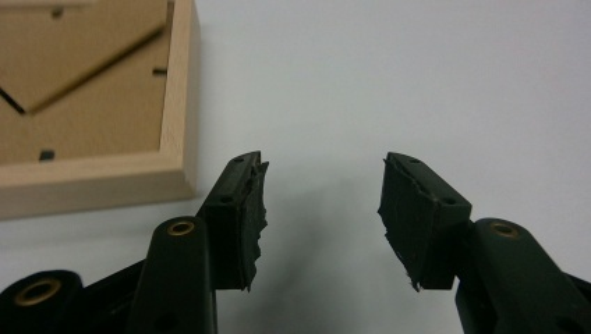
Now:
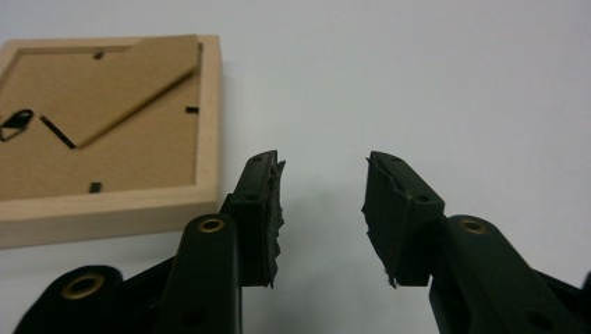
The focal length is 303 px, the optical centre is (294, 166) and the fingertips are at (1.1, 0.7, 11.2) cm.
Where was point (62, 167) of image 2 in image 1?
[9, 134]
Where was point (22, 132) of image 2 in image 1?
out of view
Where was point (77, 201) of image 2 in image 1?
[24, 170]
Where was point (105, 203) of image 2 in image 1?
[56, 173]
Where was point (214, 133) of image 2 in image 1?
[183, 96]
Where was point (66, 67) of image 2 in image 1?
[19, 26]
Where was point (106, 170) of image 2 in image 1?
[60, 137]
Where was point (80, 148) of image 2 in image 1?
[31, 113]
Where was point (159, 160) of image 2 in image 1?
[121, 126]
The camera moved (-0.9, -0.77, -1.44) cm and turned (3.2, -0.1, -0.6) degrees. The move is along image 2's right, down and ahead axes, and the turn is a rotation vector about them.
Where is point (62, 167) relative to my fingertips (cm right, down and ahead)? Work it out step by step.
Same point in image 1: (9, 134)
Lens distortion: small
Corrected for the turn = (9, 134) rotated by (-3.2, 0.1, 0.6) degrees = (12, 148)
Shift in x = 12 - 62 = -50 px
Pixels from centre = 12 - 294 = -282 px
Depth = (focal length × move right - pixels from centre × move ahead) / shift = (303 × (-0.9) - (-282) × (-1.44)) / (-50) = (-272.7 - 406.08) / (-50) = -678.78 / (-50) = 13.6 cm
Right of the camera ≈ -10.6 cm
Down from the camera ≈ 0.1 cm
From the fingertips = (right, down, depth) - fingertips = (-10.6, 0.1, 13.6) - (1.1, 0.7, 11.2) = (-11.7, -0.6, 2.4) cm
If I closed now, would that point be between the fingertips? no
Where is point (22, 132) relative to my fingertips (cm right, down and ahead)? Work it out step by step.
Same point in image 1: out of view, so can't triangulate
Depth ≈ 14.4 cm
Right of the camera = (x - centre x) × depth / focal length = (22 - 294) × 14.4 / 303 = -12.9 cm
Down from the camera = (y - centre y) × depth / focal length = (132 - 166) × 14.4 / 303 = -1.6 cm
From the fingertips = (right, down, depth) - fingertips = (-12.9, -1.6, 14.4) - (1.1, 0.7, 11.2) = (-14.0, -2.3, 3.2) cm
If I closed now, would that point be between the fingertips? no
